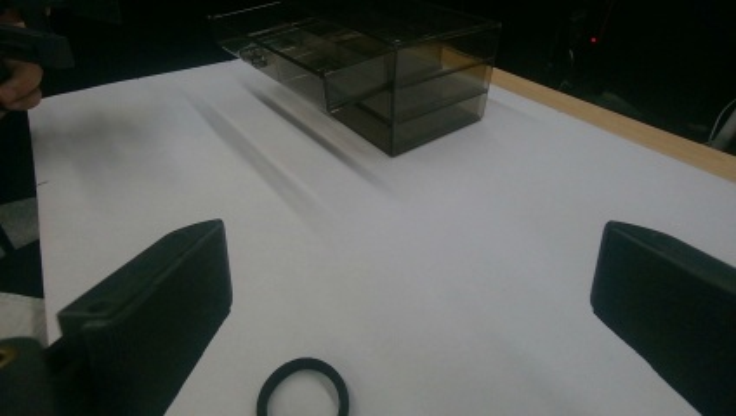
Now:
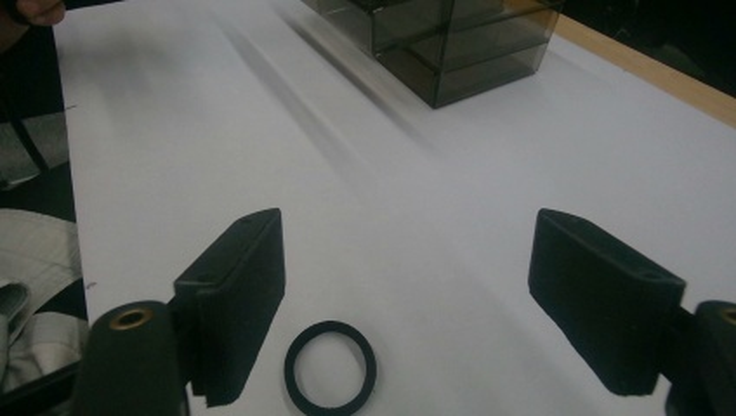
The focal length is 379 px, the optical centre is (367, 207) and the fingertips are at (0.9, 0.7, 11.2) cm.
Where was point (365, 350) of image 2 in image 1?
[337, 384]
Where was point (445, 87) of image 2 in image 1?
[399, 137]
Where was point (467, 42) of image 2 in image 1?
[414, 96]
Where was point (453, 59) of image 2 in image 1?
[404, 112]
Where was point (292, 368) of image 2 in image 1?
[265, 407]
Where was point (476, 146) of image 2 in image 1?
[434, 186]
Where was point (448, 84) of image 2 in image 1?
[402, 133]
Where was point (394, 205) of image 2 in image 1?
[360, 246]
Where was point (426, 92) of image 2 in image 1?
[382, 143]
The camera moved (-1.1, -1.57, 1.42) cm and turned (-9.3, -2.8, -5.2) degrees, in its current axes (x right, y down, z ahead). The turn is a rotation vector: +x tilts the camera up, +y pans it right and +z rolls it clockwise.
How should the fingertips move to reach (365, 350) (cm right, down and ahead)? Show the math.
Match in image 1: (337, 384)
Lens distortion: small
Without the rotation = (337, 384) rotated by (9.3, 2.8, 5.2) degrees = (345, 311)
Shift in y = 311 - 350 = -39 px
Pixels from centre = 311 - 207 = 104 px
Depth = (focal length * move down - pixels from centre * move ahead) / shift = (379 * (-1.57) - 104 * 1.42) / (-39) = (-595.03 - 147.68) / (-39) = -742.71 / (-39) = 19.0 cm
Right of the camera = (x - centre x) * depth / focal length = (365 - 367) * 19.0 / 379 = -0.1 cm
Down from the camera = (y - centre y) * depth / focal length = (350 - 207) * 19.0 / 379 = 7.2 cm
Offset = (right, down, depth) - fingertips = (-0.1, 7.2, 19.0) - (0.9, 0.7, 11.2) = (-1.0, 6.5, 7.8) cm
Is that point where the fingertips would close? no
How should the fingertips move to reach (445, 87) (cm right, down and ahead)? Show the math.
Match in image 1: (399, 137)
Lens distortion: small
Without the rotation = (399, 137) rotated by (9.3, 2.8, 5.2) degrees = (429, 75)
Shift in x = 429 - 445 = -16 px
Pixels from centre = 429 - 367 = 62 px
Depth = (focal length * move right - pixels from centre * move ahead) / shift = (379 * (-1.1) - 62 * 1.42) / (-16) = (-416.9 - 88.04) / (-16) = -504.94 / (-16) = 31.6 cm
Right of the camera = (x - centre x) * depth / focal length = (445 - 367) * 31.6 / 379 = 6.5 cm
Down from the camera = (y - centre y) * depth / focal length = (87 - 207) * 31.6 / 379 = -10.0 cm
Offset = (right, down, depth) - fingertips = (6.5, -10.0, 31.6) - (0.9, 0.7, 11.2) = (5.6, -10.7, 20.4) cm
Is that point where the fingertips would close? no
